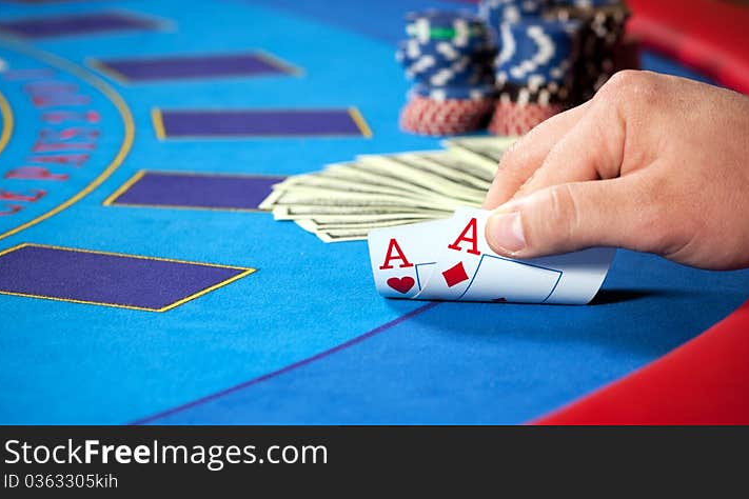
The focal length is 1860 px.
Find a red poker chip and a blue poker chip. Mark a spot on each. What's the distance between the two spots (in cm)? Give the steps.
Red poker chip: at (442, 115), depth ≈ 81.5 cm
Blue poker chip: at (537, 50), depth ≈ 79.8 cm
Difference in the image plane ≈ 4.9 cm
Depth difference = 81.5 − 79.8 = 1.7 cm
Distance = √(difference in the image plane² + depth difference²) = √(4.9² + 1.7²) = 5.2 cm
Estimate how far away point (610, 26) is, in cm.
84.5
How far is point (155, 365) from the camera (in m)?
0.580
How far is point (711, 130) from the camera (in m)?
0.596
